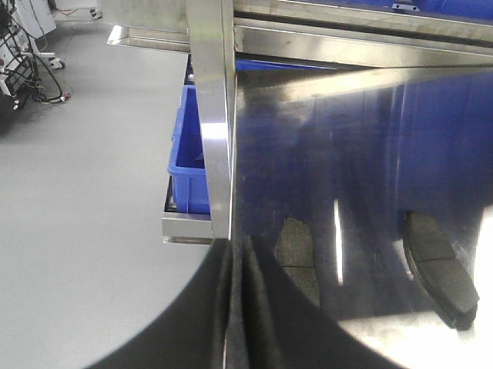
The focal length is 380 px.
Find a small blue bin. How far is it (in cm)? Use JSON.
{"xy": [186, 169], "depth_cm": 81.8}
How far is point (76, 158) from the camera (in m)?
1.542
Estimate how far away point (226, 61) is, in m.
0.567
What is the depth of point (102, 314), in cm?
107.7
